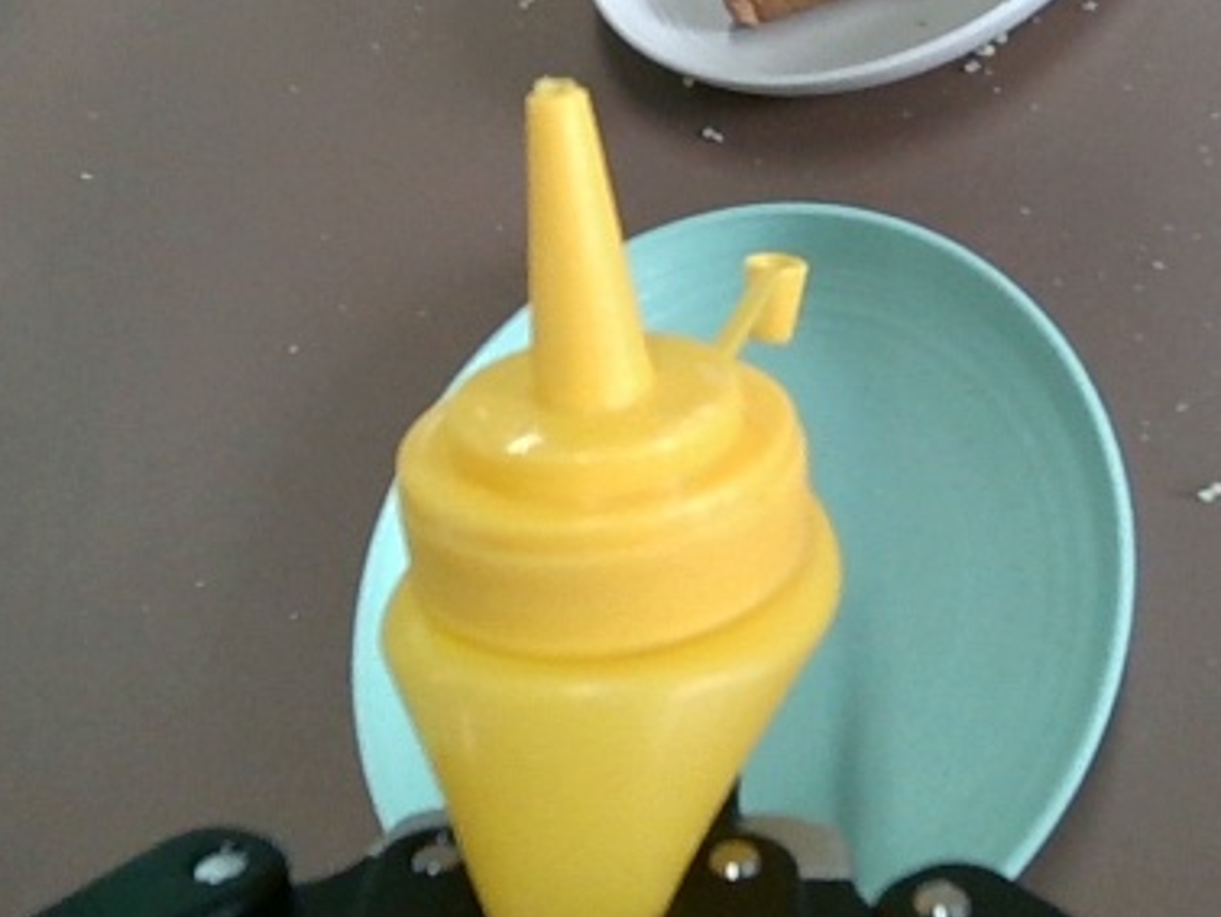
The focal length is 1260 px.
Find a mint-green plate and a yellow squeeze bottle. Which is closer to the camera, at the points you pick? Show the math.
Mint-green plate: pixel (947, 714), depth ≈ 27.9 cm
Yellow squeeze bottle: pixel (616, 597), depth ≈ 10.7 cm
Depths: 10.7 < 27.9
Closer to the camera: yellow squeeze bottle
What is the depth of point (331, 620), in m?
0.37
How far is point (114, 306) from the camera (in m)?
0.47
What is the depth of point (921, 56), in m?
0.34
